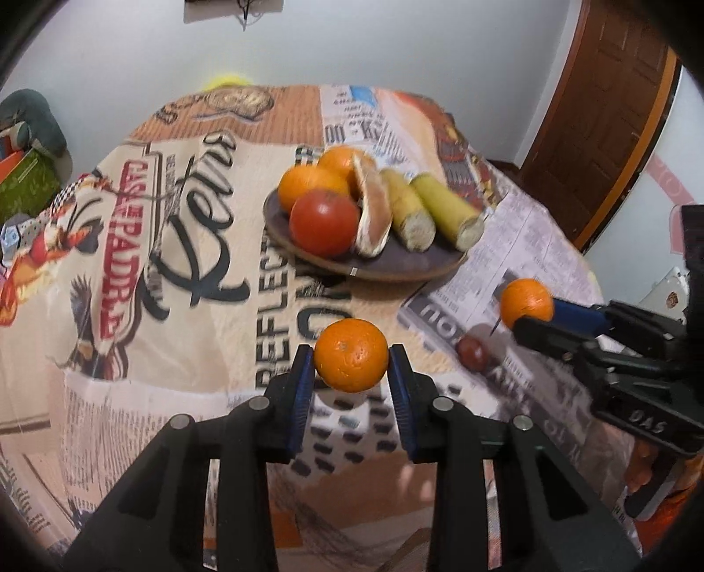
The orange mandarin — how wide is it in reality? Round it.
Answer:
about 3 cm
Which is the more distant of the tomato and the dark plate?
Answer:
the dark plate
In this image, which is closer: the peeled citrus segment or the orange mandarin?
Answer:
the orange mandarin
